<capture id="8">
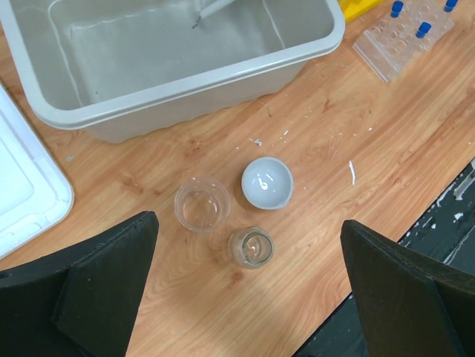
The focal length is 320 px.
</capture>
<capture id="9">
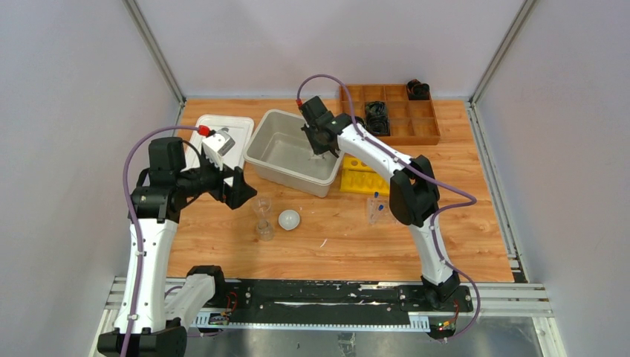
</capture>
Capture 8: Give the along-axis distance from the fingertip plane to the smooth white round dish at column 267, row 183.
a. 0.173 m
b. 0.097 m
a. 0.173 m
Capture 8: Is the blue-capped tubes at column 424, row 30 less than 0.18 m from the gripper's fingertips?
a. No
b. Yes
a. No
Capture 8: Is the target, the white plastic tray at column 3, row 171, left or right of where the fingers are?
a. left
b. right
a. left
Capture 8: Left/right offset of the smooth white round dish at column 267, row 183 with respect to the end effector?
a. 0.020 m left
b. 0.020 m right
b. 0.020 m right
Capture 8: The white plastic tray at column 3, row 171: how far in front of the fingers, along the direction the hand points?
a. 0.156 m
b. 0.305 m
a. 0.156 m
